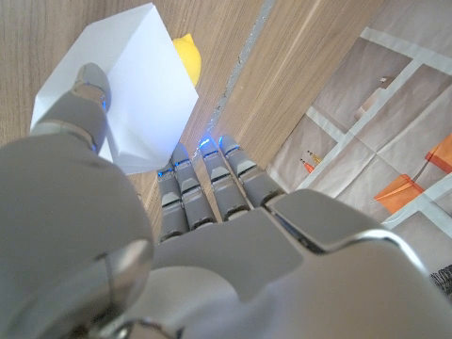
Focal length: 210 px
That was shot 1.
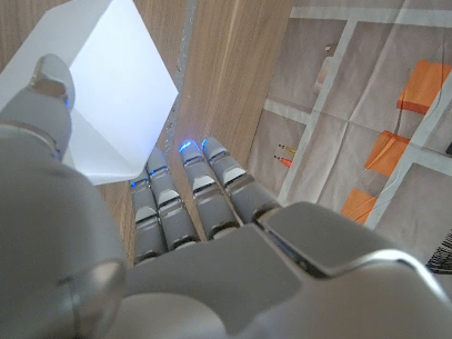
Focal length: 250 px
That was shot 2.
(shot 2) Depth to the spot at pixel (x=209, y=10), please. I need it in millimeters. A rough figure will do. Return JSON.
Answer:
{"value_mm": 401}
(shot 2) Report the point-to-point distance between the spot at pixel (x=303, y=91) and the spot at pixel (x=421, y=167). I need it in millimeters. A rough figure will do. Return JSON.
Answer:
{"value_mm": 223}
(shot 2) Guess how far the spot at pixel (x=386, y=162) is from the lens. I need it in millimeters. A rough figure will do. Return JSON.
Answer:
{"value_mm": 466}
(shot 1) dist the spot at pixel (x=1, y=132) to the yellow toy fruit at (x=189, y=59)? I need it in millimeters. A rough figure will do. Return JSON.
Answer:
{"value_mm": 265}
